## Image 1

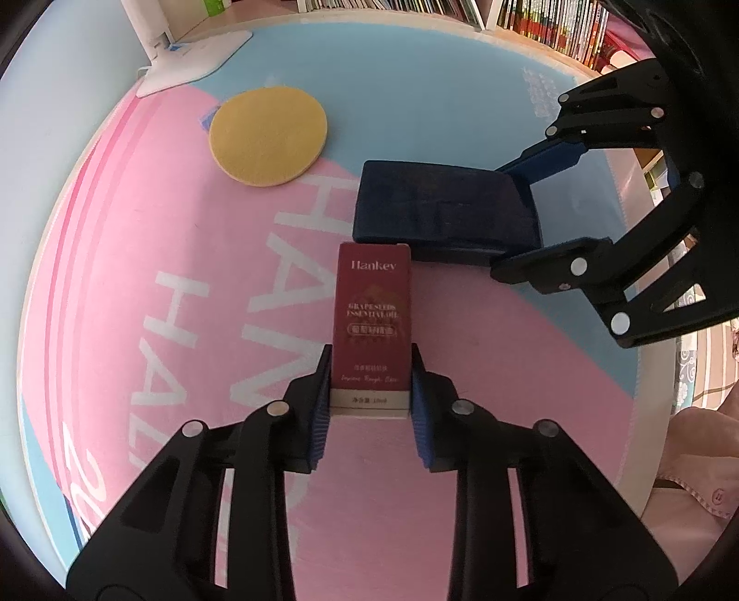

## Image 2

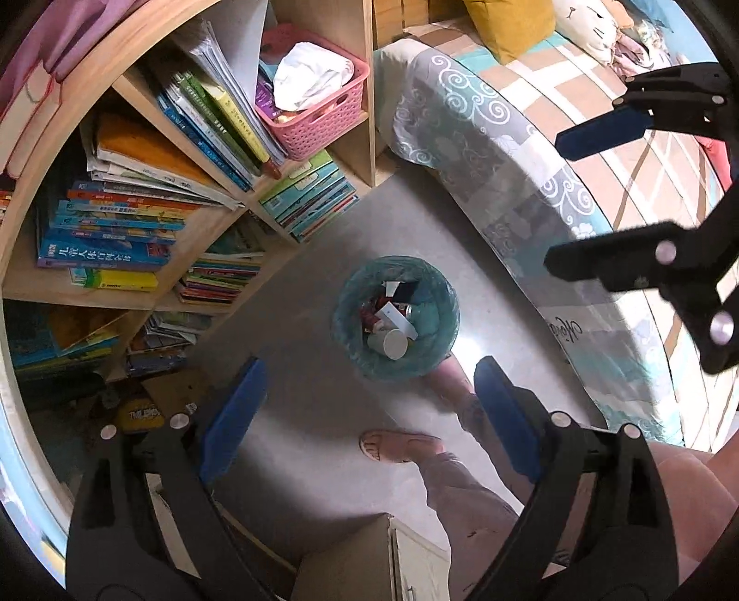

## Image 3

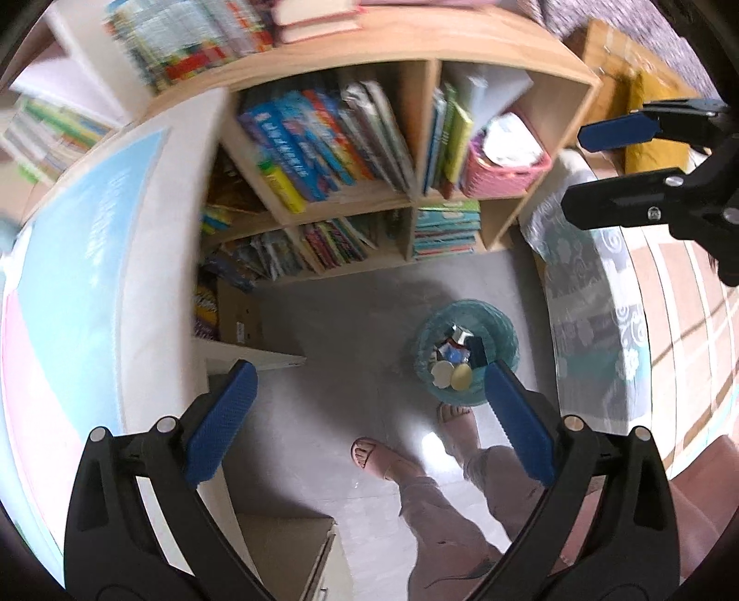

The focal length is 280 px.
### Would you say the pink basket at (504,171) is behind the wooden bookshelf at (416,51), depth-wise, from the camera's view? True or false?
true

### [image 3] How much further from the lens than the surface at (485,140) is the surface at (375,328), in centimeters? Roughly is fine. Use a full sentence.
With the surface at (485,140) set to zero depth, the surface at (375,328) sits at 44 cm.

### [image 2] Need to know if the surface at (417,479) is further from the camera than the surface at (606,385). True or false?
true

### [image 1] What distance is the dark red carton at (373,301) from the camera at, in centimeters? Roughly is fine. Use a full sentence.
The dark red carton at (373,301) sits 11 cm from the camera.

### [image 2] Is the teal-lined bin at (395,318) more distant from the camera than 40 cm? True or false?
true

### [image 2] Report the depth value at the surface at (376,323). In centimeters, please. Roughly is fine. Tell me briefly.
The surface at (376,323) sits 69 cm from the camera.

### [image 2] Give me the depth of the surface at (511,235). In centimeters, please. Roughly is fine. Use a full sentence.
The surface at (511,235) appears at a camera distance of 57 cm.

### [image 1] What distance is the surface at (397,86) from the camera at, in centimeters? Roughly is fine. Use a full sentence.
The distance from the camera to the surface at (397,86) is 18 cm.

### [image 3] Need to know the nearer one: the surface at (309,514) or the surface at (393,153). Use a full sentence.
Measured from the camera, the closer of the surface at (309,514) and the surface at (393,153) is the surface at (393,153).

